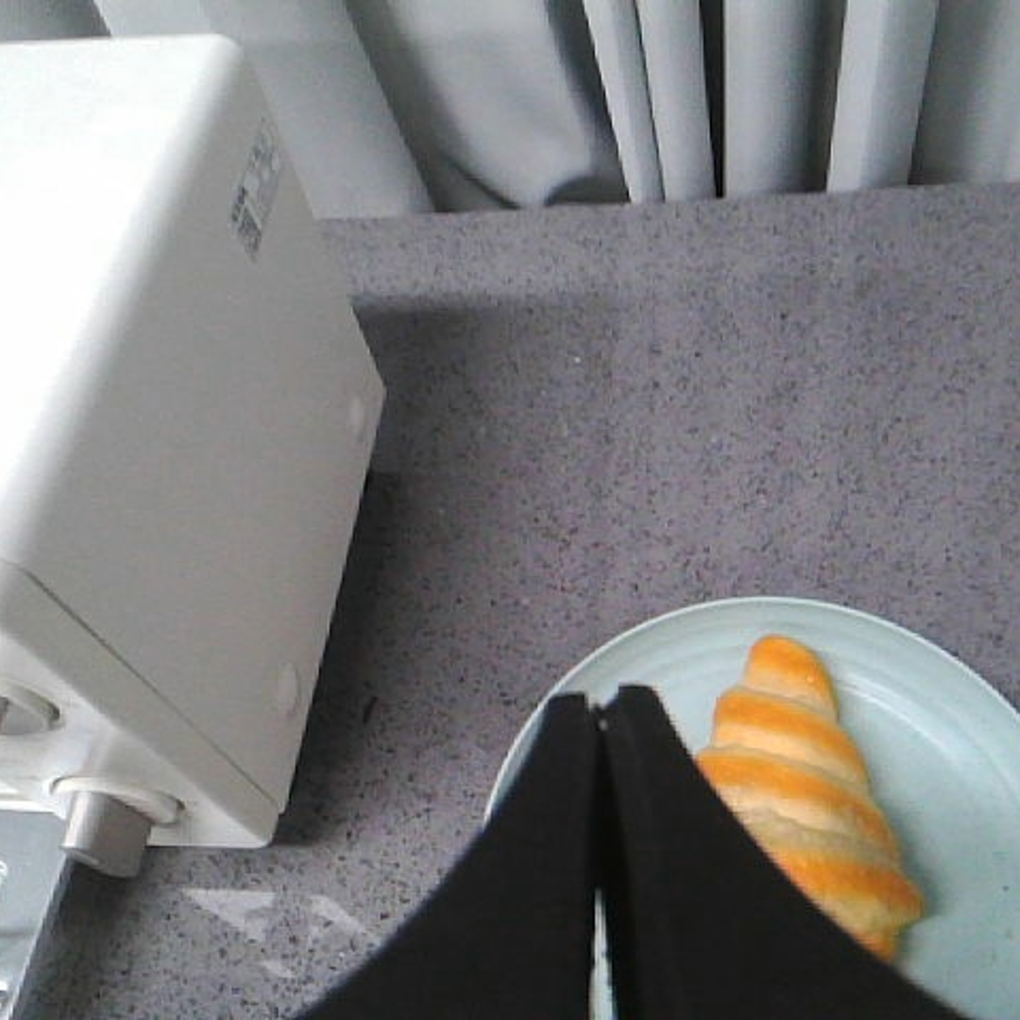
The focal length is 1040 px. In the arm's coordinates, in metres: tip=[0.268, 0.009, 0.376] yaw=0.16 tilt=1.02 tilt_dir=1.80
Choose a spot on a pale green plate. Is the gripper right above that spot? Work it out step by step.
Pale green plate: at (1006, 893)
Going straight down, the gripper lands: below the picture
Error right in the picture ≈ 0.100 m
Error up in the picture ≈ 0.057 m
Picture right, in the arm's axes = (cos(yaw), sin(yaw)) = (cos(0.16), sin(0.16)) = (0.987, 0.159)
Picture up, in the arm's axes = (-sin(yaw), cos(yaw)) = (-0.159, 0.987)
Move = error right * picture right + error up * picture up = 0.100 * (0.987, 0.159) + 0.057 * (-0.159, 0.987) = (0.090, 0.072) m
Goal = tip + move = (0.268, 0.009) + (0.090, 0.072) = (0.358, 0.081) m
Length of the move = sqrt(0.090^2 + 0.072^2) = 0.115 m
Lined up (within 0.02 m)? 0.115 >= 0.02, so no
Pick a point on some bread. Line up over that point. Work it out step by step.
Bread: at (804, 797)
Going straight down, the gripper lands: below the picture
Error right in the picture ≈ 0.036 m
Error up in the picture ≈ 0.076 m
Picture right, in the arm's axes = (cos(yaw), sin(yaw)) = (cos(0.16), sin(0.16)) = (0.987, 0.159)
Picture up, in the arm's axes = (-sin(yaw), cos(yaw)) = (-0.159, 0.987)
Move = error right * picture right + error up * picture up = 0.036 * (0.987, 0.159) + 0.076 * (-0.159, 0.987) = (0.023, 0.081) m
Goal = tip + move = (0.268, 0.009) + (0.023, 0.081) = (0.291, 0.090) m
Length of the move = sqrt(0.023^2 + 0.081^2) = 0.084 m
Lined up before moving (within 0.02 m)? 0.084 >= 0.02, so no
